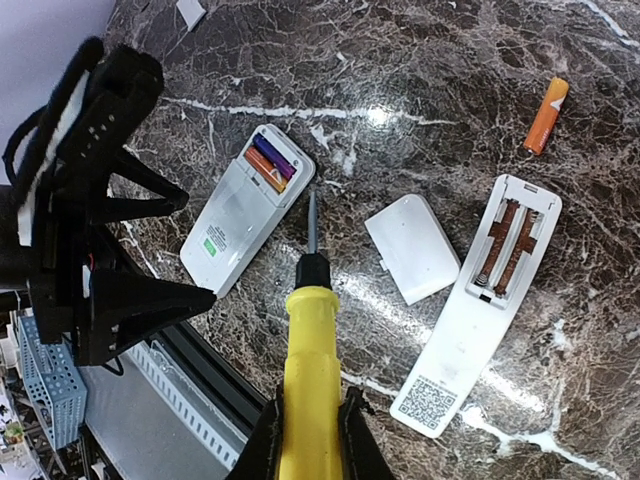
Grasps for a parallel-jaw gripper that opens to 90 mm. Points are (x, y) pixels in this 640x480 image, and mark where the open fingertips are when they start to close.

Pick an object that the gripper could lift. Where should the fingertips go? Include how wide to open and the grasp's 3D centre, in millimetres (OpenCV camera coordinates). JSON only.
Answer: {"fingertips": [[430, 292], [520, 337]], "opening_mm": 57, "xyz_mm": [89, 40, 167]}

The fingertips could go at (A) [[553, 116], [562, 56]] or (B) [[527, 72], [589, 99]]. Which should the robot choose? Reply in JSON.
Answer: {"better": "B", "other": "finger_hits_object"}

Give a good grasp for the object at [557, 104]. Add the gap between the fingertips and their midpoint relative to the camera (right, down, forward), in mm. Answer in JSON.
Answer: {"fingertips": [[519, 103], [573, 133]], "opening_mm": 33, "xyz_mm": [123, -64, 141]}

